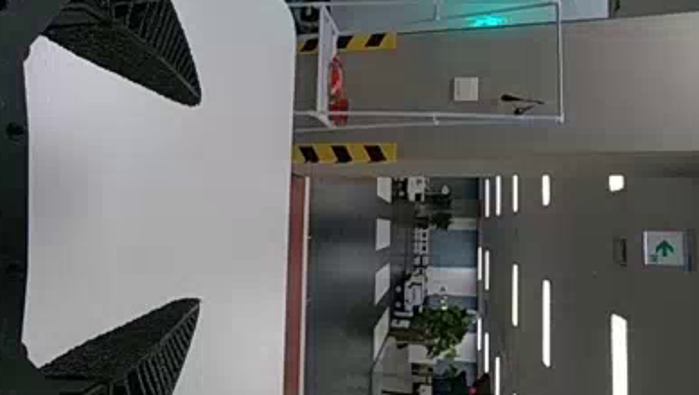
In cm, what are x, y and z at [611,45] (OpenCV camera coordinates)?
(131.2, -76.0, 191.9)

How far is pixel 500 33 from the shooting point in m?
2.057

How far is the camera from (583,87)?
1.934 meters

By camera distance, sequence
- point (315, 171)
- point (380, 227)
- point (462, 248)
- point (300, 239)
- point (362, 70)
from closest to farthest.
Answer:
point (362, 70) < point (315, 171) < point (300, 239) < point (380, 227) < point (462, 248)

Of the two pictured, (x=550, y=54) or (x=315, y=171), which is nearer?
(x=550, y=54)

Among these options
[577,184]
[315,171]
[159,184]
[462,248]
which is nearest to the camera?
[159,184]

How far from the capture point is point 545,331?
603.5 cm

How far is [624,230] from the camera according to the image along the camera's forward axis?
3.571 metres

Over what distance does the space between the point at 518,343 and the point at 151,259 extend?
8836 mm

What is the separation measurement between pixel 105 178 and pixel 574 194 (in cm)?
551.8

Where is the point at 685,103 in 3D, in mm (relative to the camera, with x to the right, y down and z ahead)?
(1602, -450, 1821)

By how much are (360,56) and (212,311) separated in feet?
6.762

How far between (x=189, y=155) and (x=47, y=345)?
182 mm

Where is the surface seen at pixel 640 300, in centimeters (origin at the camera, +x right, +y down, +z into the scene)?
(249.1, 88.6, 325.8)

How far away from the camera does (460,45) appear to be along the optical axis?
210.0 centimetres

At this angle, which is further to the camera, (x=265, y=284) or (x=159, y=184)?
(x=265, y=284)

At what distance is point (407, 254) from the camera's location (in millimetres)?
10637

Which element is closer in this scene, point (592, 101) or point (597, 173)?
point (592, 101)

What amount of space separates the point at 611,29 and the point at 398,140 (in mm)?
1198

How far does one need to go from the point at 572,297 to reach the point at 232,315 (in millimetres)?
5509

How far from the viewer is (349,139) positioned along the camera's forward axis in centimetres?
219.4

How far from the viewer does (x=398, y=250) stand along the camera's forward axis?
9057mm

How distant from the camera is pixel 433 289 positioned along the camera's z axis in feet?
40.141
